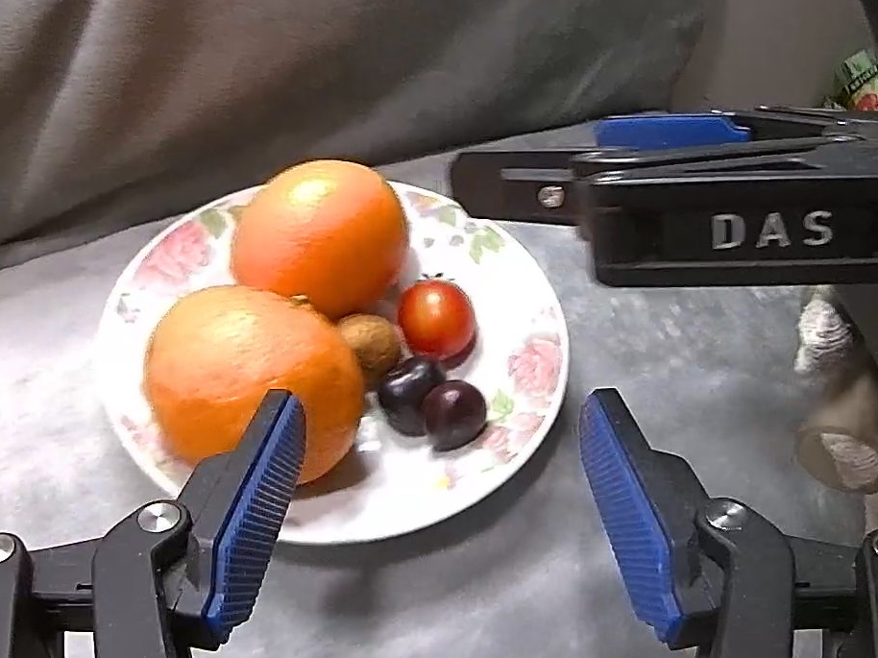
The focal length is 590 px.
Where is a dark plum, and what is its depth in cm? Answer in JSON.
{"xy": [403, 389], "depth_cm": 20.2}
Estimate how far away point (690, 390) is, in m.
0.239
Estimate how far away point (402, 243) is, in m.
0.237
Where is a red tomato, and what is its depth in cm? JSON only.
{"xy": [435, 315], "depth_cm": 22.6}
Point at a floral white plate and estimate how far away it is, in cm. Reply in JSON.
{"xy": [393, 484], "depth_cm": 18.1}
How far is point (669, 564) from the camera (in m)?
0.069
